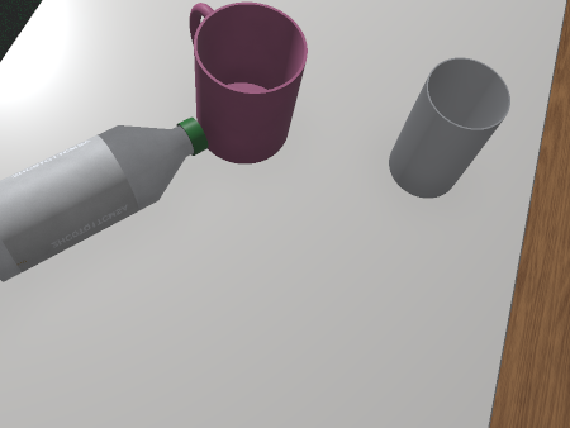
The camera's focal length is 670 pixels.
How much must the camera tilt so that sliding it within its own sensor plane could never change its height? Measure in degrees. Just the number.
25

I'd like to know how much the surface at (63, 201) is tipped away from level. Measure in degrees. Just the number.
29

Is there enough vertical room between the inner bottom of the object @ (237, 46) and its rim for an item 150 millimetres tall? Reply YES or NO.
NO

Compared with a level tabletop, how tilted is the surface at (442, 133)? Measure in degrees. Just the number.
90

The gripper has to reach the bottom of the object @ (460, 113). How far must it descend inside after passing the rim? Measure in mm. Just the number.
114

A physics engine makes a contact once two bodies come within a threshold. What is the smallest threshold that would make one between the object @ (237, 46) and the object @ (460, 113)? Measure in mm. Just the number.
94

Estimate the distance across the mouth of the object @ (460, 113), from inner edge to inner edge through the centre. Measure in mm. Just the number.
64

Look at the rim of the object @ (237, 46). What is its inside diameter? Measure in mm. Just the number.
83

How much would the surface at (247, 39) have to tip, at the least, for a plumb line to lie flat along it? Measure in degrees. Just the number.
1

